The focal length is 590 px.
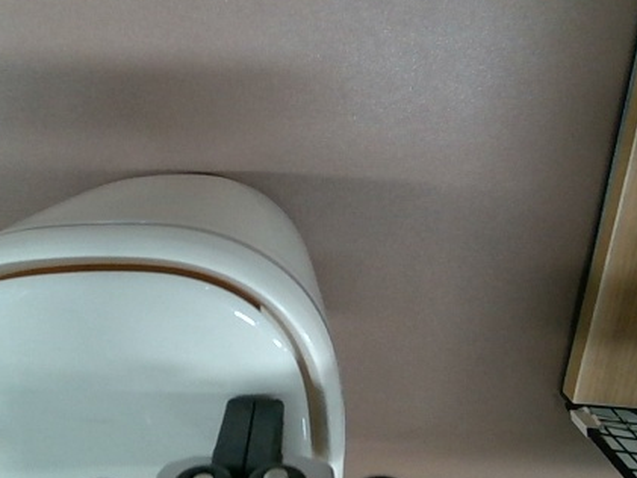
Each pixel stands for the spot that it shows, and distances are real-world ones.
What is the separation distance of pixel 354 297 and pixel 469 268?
0.196 ft

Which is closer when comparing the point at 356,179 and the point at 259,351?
the point at 259,351

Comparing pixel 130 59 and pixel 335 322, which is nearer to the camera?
pixel 130 59

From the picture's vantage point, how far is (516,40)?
0.270 metres

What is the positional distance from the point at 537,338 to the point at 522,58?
5.62 inches

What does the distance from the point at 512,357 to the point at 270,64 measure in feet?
0.640

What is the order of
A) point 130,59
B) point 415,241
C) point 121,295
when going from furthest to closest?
point 415,241 > point 130,59 > point 121,295

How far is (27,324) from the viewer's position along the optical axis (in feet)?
0.491

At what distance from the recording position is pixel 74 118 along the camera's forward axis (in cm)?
26.9

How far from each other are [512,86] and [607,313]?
0.120 metres

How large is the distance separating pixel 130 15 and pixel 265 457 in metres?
0.213

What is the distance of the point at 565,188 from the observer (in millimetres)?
289

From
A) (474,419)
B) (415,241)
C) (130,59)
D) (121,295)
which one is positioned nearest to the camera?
(121,295)

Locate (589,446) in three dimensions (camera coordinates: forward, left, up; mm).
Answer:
(329, -149, -115)

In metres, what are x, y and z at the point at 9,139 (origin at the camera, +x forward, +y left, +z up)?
(0.270, 0.147, 0.047)

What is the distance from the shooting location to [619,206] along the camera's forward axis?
27.6 cm

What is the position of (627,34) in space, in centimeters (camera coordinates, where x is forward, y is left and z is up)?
(27.1, -14.3, 9.5)

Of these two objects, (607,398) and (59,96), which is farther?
(607,398)

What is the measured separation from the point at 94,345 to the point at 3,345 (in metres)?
0.024

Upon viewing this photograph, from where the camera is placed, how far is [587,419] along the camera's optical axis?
0.961 ft

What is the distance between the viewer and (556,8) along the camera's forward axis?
0.267 m

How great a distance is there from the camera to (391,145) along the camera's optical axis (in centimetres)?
28.0

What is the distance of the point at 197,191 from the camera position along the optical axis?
0.230 m
